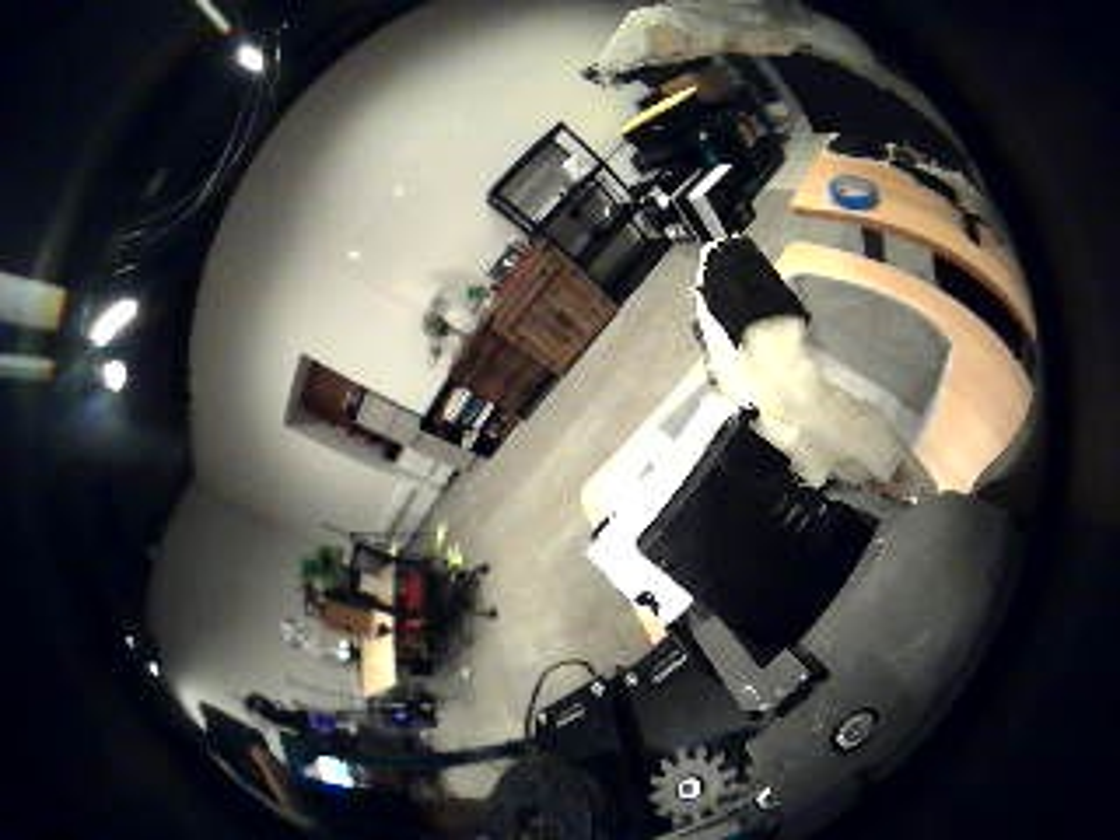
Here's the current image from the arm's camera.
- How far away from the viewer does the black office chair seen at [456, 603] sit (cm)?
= 188.5
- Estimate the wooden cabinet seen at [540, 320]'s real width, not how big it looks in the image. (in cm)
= 82.8
